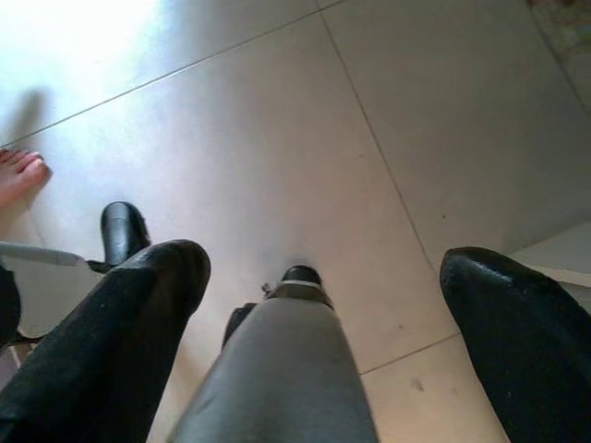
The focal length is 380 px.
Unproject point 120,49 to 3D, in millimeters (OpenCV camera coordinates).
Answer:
(-283, -274, 607)

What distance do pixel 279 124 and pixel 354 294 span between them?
0.297 m

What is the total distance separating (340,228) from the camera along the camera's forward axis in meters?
0.594

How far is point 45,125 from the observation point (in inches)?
24.15

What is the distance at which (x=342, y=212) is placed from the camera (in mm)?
593

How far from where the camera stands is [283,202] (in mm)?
596

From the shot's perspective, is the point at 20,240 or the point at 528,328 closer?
the point at 528,328

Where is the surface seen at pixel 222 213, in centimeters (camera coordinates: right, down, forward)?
(-11.7, -0.6, 60.3)

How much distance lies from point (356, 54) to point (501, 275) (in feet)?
1.917

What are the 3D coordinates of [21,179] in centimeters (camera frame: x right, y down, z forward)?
(-42.9, -6.0, 58.7)

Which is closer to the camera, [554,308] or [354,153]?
[554,308]

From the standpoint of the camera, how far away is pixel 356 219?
1.947 feet

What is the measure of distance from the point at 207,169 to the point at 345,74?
267 mm

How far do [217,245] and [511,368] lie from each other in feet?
1.816

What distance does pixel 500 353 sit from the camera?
77 millimetres

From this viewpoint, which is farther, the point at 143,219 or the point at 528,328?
the point at 143,219

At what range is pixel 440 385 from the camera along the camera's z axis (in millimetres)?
607

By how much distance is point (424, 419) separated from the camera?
2.002ft

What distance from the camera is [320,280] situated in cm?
58.9

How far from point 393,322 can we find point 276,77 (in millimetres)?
434

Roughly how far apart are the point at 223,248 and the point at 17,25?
500 mm
